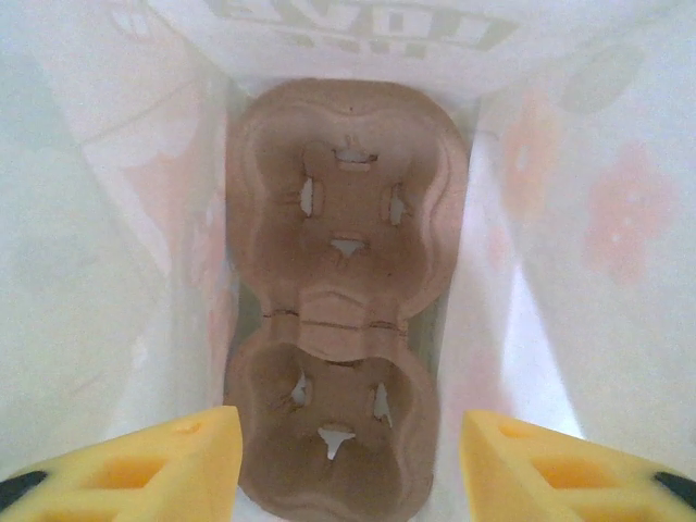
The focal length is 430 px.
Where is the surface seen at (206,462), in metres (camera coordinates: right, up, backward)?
(-0.024, -0.034, -0.073)

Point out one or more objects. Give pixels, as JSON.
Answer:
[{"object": "brown pulp cup carrier", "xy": [343, 283]}]

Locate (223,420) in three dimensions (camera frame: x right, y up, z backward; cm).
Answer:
(-2.4, -3.1, -8.4)

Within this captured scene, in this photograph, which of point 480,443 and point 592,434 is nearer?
point 480,443

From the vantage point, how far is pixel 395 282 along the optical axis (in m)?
0.204

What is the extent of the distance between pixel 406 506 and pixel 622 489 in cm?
16.5

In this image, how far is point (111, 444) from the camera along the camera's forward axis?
0.073 meters

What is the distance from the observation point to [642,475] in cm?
6.3

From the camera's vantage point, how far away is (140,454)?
71 millimetres

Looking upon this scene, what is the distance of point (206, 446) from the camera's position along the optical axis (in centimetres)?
7.4

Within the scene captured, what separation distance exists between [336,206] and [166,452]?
0.533 ft

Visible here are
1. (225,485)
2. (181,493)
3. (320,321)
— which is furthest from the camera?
(320,321)

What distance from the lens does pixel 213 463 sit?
0.253 ft

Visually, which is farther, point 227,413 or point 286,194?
point 286,194

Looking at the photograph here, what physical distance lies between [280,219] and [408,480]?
13.8cm

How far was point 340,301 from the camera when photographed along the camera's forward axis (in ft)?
0.644

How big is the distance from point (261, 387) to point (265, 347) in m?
0.024

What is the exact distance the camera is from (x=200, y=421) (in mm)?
83
